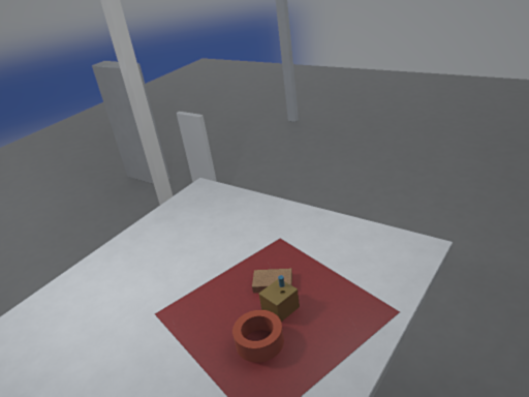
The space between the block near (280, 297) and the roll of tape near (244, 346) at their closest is 1.5 centimetres.
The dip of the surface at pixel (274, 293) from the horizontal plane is 0°.
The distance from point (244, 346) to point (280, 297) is 15.7 centimetres.
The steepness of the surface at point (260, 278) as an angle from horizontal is 0°.
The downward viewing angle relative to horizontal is 31°.
